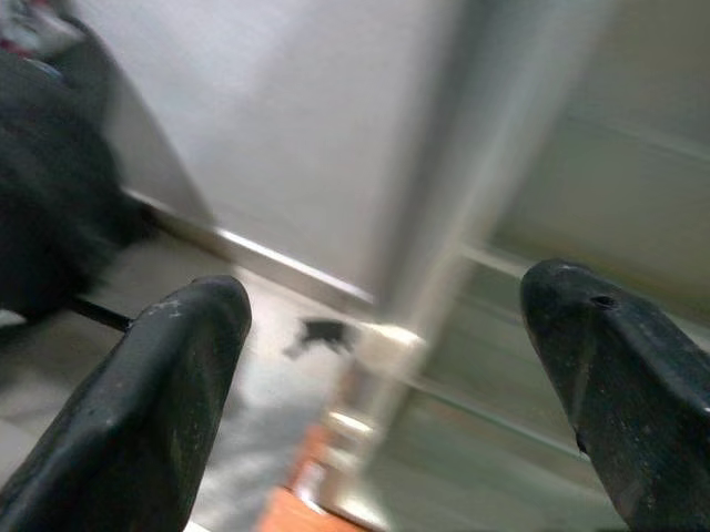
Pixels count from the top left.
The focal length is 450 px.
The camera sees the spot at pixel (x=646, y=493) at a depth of 6.5 cm.
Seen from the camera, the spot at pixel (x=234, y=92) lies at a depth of 70.8 cm.
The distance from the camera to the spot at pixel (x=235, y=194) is 87.1 cm.
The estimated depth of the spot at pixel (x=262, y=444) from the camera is 77.1 cm.
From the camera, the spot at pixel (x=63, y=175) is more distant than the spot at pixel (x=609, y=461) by 39.3 cm.
